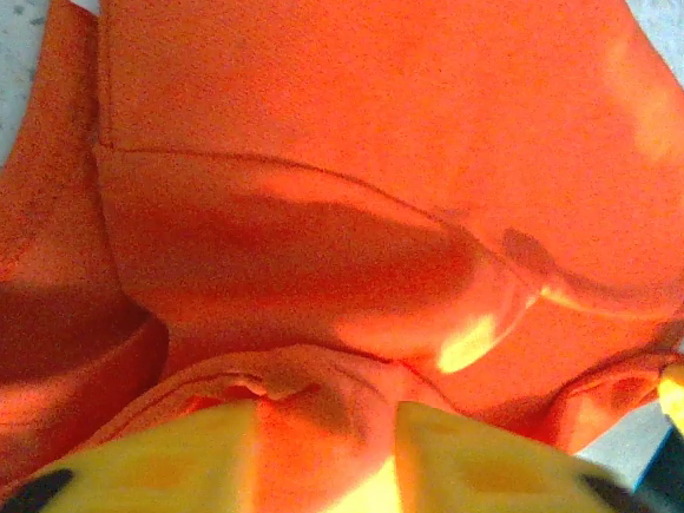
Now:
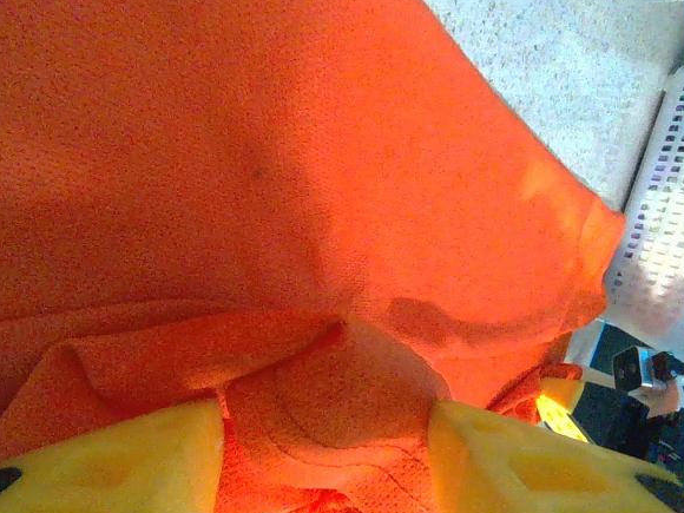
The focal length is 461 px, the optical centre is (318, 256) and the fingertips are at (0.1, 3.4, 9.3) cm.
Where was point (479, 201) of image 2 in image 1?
[597, 133]
